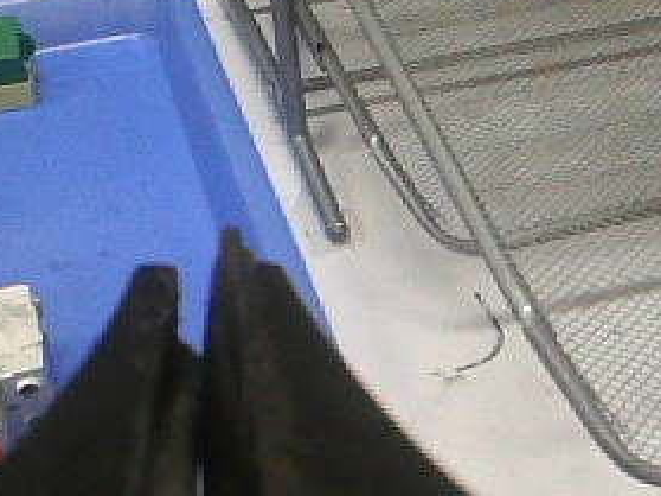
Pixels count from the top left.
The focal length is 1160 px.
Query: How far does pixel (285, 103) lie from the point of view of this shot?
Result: 52.5 cm
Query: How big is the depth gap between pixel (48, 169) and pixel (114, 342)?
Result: 42.9 cm
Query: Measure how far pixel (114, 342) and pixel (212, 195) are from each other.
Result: 41.0 cm
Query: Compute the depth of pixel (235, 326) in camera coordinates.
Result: 10.6 cm
